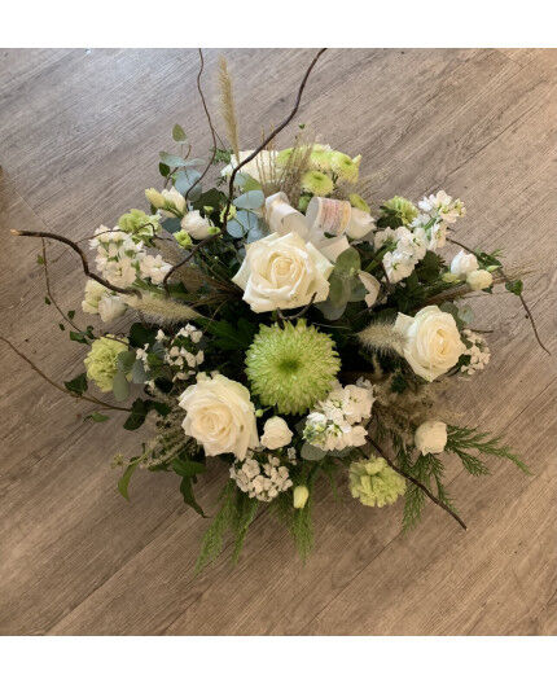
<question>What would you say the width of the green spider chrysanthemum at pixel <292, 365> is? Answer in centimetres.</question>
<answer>Looks like 9.7 cm.</answer>
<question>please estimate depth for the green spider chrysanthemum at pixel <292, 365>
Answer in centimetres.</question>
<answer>Depth: 102.7 cm.</answer>
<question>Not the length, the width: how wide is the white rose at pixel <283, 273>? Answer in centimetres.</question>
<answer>I'd put it at 10.2 cm.</answer>
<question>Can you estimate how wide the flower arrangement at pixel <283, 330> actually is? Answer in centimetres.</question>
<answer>Just about 61.6 cm.</answer>
